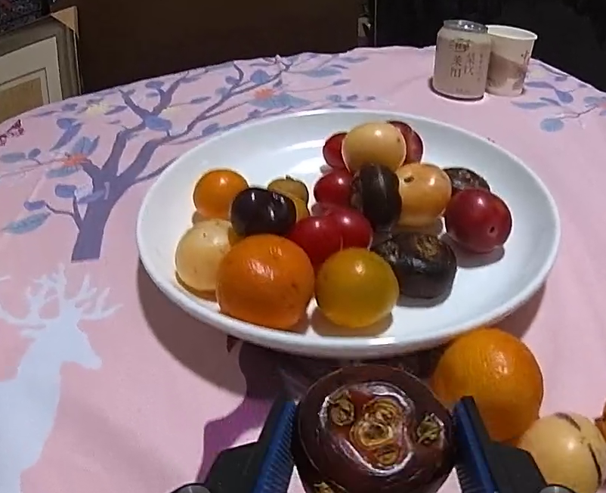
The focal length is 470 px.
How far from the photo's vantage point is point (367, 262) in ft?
0.693

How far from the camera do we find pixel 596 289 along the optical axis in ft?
0.796

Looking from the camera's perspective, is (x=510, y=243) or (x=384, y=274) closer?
(x=384, y=274)

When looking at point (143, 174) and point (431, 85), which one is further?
point (431, 85)

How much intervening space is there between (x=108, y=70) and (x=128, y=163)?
1001mm

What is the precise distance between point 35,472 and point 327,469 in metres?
0.157

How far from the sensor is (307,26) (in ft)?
4.182

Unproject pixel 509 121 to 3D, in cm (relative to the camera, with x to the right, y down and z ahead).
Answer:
(22.1, -14.3, 46.2)

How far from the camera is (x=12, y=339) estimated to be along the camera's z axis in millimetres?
228

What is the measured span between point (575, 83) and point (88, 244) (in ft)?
2.096

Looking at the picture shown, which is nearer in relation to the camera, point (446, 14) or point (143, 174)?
point (143, 174)

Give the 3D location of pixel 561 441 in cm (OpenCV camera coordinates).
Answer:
(9.5, 7.1, 14.1)

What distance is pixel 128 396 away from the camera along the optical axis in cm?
20.5

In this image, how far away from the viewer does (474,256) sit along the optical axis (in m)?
0.263

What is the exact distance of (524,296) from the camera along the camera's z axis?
0.194m

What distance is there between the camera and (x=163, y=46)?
3.987 ft

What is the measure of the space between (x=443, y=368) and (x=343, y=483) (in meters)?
0.093
